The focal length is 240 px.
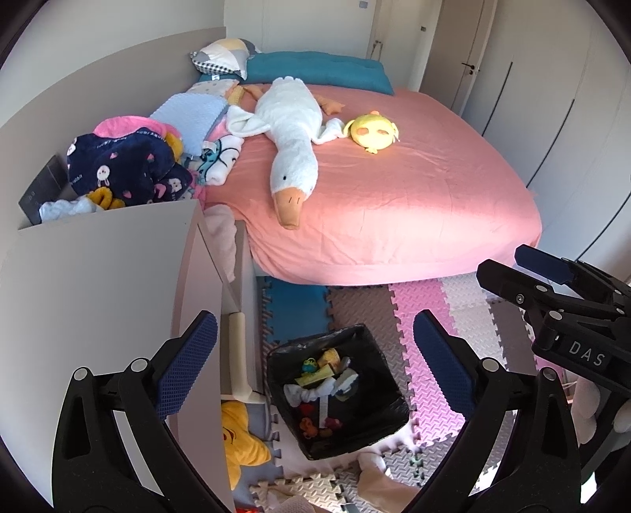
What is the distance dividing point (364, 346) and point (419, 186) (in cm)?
57.6

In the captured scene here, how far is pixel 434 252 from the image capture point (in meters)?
0.87

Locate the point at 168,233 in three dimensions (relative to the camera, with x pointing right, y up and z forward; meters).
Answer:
(-0.159, 0.020, 0.227)

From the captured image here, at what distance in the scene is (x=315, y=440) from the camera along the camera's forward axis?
2.088ft

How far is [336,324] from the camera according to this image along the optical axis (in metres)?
0.94

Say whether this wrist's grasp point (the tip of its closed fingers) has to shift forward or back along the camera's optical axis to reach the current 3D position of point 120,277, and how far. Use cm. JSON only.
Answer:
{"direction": "forward", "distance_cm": 5.8}

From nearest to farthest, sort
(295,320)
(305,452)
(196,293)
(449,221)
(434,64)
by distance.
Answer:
(196,293), (305,452), (449,221), (295,320), (434,64)

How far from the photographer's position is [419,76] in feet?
9.40

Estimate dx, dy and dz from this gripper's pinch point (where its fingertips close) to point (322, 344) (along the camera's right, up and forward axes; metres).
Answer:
(0.019, -0.266, 0.621)

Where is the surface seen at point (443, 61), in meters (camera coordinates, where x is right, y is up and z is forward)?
(1.467, 2.184, 1.871)

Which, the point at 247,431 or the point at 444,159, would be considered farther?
the point at 444,159

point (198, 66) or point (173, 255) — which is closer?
point (173, 255)

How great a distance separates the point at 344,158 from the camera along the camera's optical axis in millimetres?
822

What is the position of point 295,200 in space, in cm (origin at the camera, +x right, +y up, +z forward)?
(-5.5, 13.2, 62.2)

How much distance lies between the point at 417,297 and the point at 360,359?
445 millimetres

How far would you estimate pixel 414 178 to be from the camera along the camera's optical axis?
0.81 metres

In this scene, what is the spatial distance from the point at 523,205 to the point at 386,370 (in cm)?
100.3

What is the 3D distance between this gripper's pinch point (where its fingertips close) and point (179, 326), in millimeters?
140

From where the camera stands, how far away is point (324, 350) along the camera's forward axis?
0.81 meters

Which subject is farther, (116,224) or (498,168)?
(498,168)

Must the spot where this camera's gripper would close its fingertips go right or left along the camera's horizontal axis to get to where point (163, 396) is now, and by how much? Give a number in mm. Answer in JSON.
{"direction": "left", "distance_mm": 51}

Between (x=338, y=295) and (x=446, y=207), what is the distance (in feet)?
1.84

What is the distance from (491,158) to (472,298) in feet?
2.60

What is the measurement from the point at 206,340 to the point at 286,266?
0.73 meters

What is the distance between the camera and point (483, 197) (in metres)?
0.82

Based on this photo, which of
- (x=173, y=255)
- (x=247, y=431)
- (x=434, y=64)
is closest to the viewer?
(x=173, y=255)

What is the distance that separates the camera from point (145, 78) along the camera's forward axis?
2.063ft
